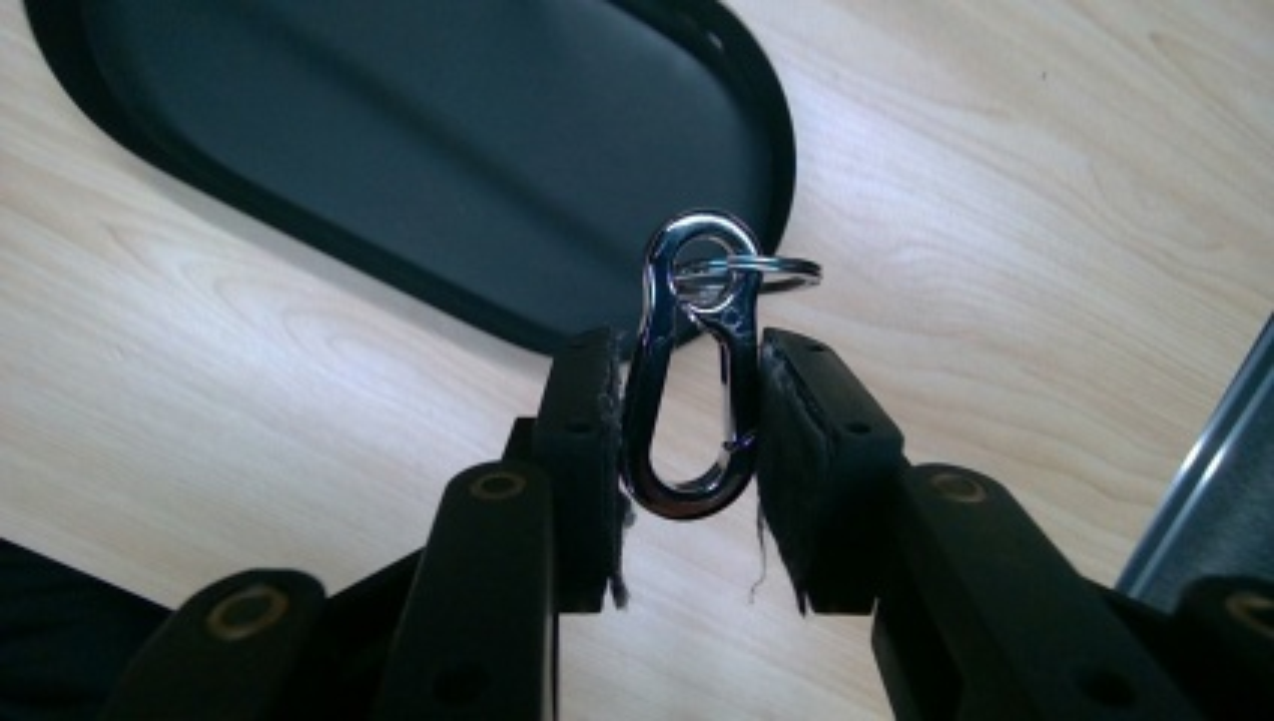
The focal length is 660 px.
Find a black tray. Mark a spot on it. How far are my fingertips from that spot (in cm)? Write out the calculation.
Where the fingertips would meet: at (687, 398), depth ≈ 11.2 cm
Black tray: at (470, 139), depth ≈ 27.1 cm
Ahead = object depth − fingertip depth = 27.1 − 11.2 = 15.9 cm
Right of the fingertips ≈ -7.8 cm
Down from the fingertips ≈ -9.8 cm
Distance = √(ahead² + right² + down²) = √(15.9² + (-7.8)² + (-9.8)²) = 20.2 cm
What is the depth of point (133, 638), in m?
0.287
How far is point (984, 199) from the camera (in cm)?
29.1
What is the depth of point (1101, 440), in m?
0.307
